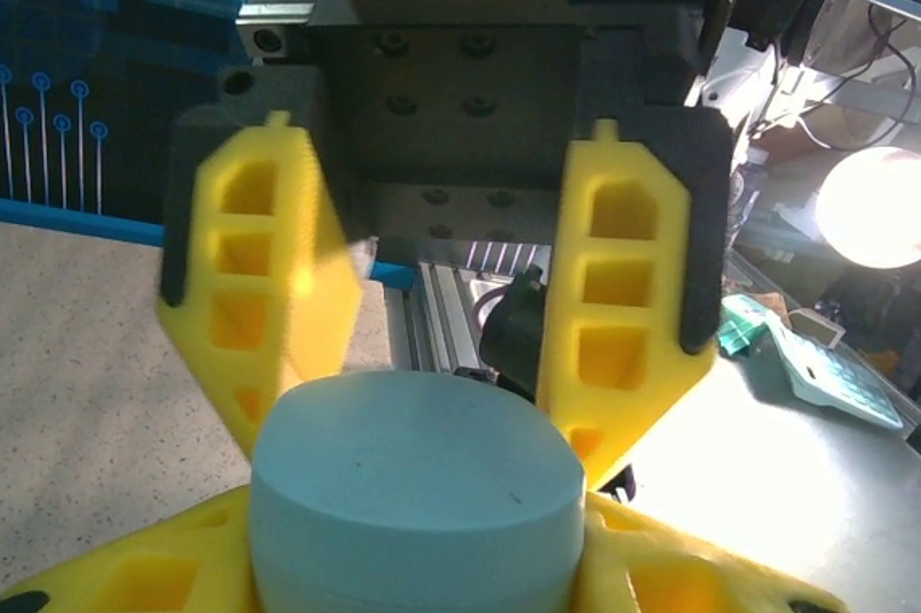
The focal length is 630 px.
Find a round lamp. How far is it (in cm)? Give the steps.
Location: (876, 205)
Edges: (867, 149), (867, 266)
Apparent size = 266 - 149 = 117 px
Real size ≈ 12.9 cm
Distance from the camera = focal length * real size / apparent size = 630 * 12.9 / 117 = 69.5 cm
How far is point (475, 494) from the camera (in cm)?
6.3
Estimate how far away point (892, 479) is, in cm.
59.0
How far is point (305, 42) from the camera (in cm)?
12.5
